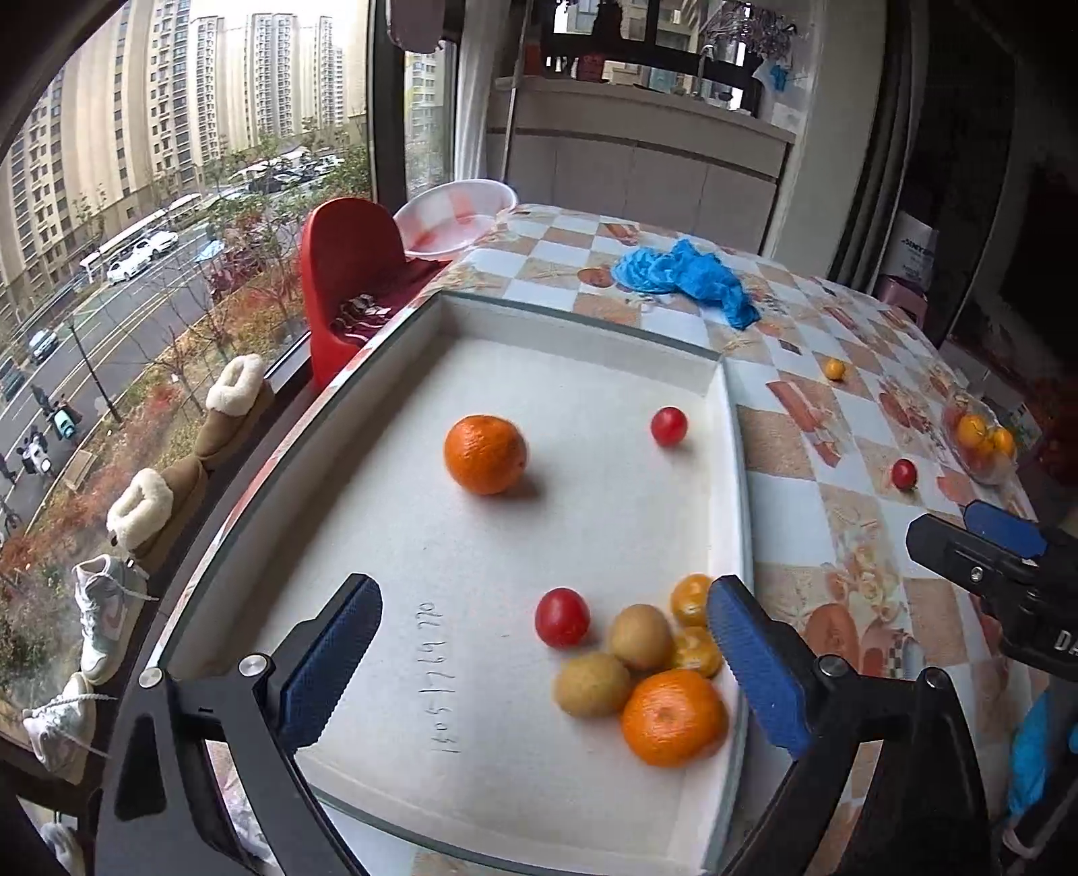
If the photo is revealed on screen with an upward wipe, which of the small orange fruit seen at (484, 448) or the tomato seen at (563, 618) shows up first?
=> the tomato
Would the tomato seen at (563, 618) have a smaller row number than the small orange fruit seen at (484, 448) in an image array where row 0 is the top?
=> no
